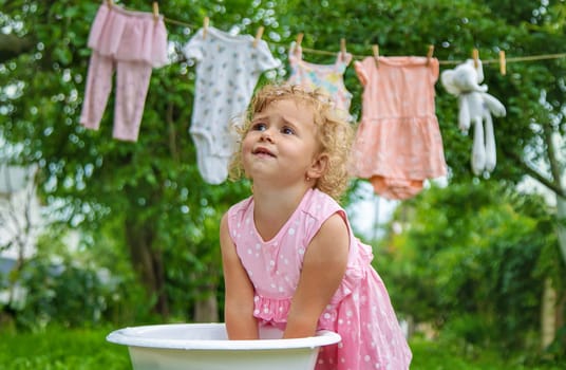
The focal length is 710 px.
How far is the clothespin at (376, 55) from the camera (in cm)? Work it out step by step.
Endpoints: (374, 44), (377, 67)
Actual size ≈ 11.2 cm
Apparent size = √((377 − 374)² + (67 − 44)²) = 23 px
Distance = focal length × actual size / apparent size = 710 × 11.2 / 23 = 345.7 cm
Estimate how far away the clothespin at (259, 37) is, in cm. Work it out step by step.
Endpoints: (262, 25), (255, 47)
Actual size ≈ 11.0 cm
Apparent size = √((262 − 255)² + (47 − 25)²) = 23 px
Distance = focal length × actual size / apparent size = 710 × 11.0 / 23 = 339.6 cm
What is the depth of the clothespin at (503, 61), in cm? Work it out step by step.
Endpoints: (501, 50), (503, 75)
Actual size ≈ 11.3 cm
Apparent size = √((503 − 501)² + (75 − 50)²) = 25 px
Distance = focal length × actual size / apparent size = 710 × 11.3 / 25 = 320.9 cm
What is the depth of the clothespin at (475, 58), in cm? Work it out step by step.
Endpoints: (476, 48), (476, 68)
Actual size ≈ 9.1 cm
Apparent size = 68 − 48 = 20 px
Distance = focal length × actual size / apparent size = 710 × 9.1 / 20 = 323.1 cm
